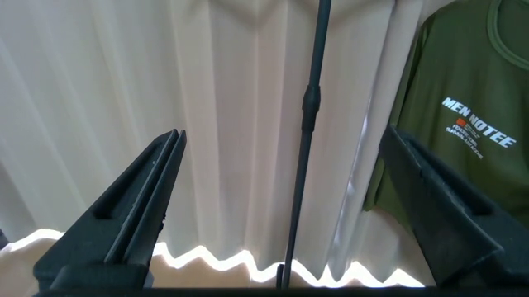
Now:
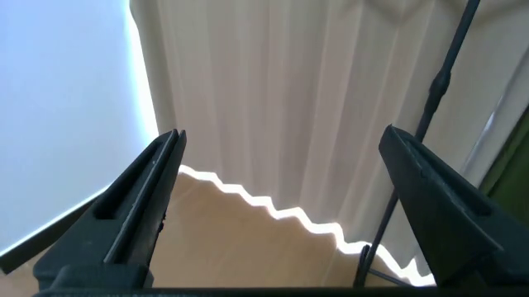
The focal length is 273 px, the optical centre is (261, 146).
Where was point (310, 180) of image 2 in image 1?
[204, 213]
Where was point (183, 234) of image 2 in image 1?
out of view
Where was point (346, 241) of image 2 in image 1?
[259, 268]
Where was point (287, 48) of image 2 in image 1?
[129, 67]
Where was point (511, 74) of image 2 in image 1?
[374, 76]
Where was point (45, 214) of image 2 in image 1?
out of view
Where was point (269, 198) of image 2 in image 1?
[163, 244]
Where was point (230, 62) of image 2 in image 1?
[57, 91]
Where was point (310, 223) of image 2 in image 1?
[217, 262]
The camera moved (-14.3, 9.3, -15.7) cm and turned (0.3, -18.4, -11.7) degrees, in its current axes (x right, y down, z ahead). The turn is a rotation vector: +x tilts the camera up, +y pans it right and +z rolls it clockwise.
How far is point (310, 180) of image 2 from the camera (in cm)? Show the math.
In image 1: (204, 213)
Lens distortion: small
Without the rotation = (204, 213) rotated by (-0.3, 18.4, 11.7) degrees = (280, 209)
Parallax in x = 280 - 310 = -30 px
Pixels from centre = 280 - 261 = 19 px
Depth = (focal length * move right - pixels from centre * move ahead) / parallax = (273 * (-14.3) - 19 * (-15.7)) / (-30) = (-3903.9 - (-298.3)) / (-30) = -3605.6 / (-30) = 120.2 cm
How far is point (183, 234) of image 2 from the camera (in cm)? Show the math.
In image 1: out of view, so can't triangulate
Estimated depth: about 127.2 cm
